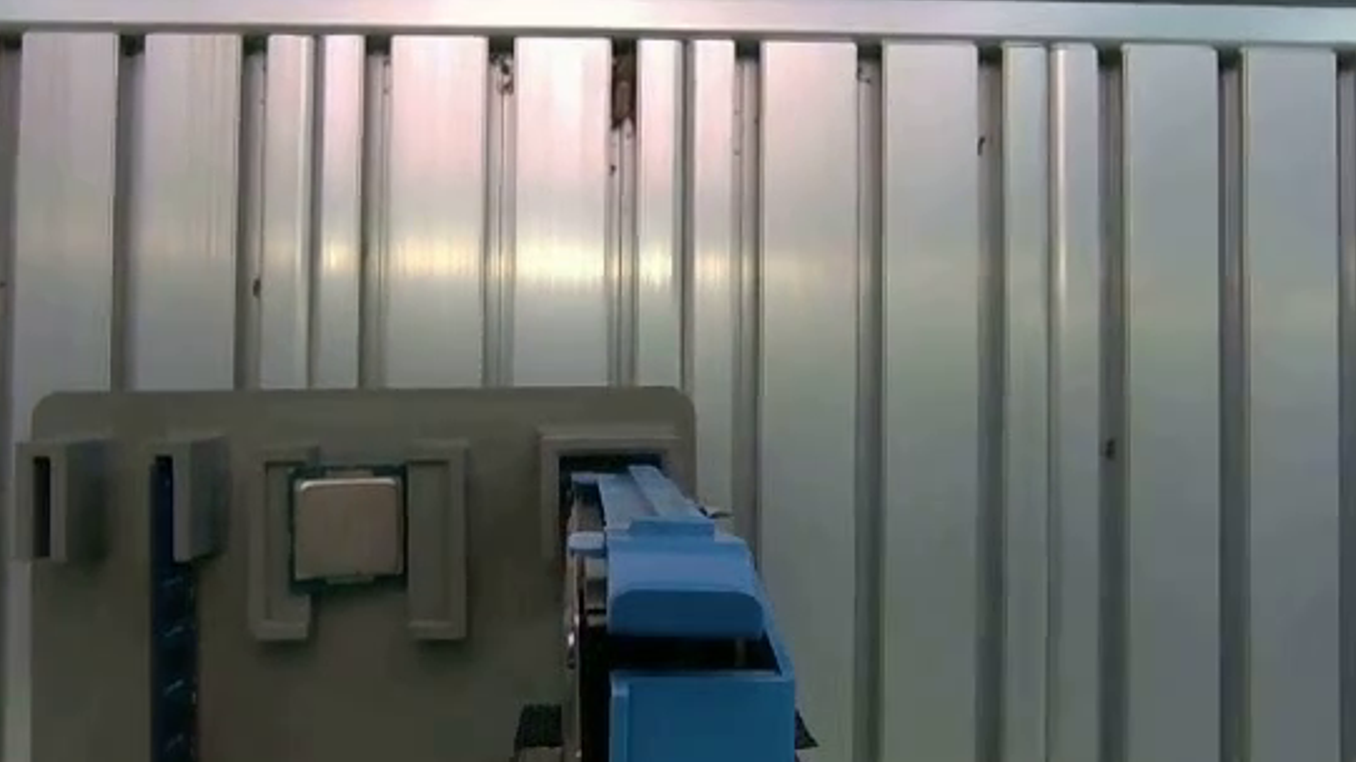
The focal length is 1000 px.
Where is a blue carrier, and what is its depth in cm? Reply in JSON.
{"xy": [675, 622], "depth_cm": 11.4}
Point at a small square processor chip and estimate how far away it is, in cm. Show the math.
Pixel: (347, 527)
Opposite edges: (292, 527), (402, 527)
Size in pixels = 402 - 292 = 110 px
Real size ≈ 3.2 cm
Distance from the camera = focal length × real size / size in pixels = 1000 × 3.2 / 110 = 29.1 cm
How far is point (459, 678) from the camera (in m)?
0.306
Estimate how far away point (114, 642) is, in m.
0.304
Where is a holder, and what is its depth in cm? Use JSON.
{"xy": [467, 447], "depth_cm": 30.5}
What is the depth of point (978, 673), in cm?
31.9
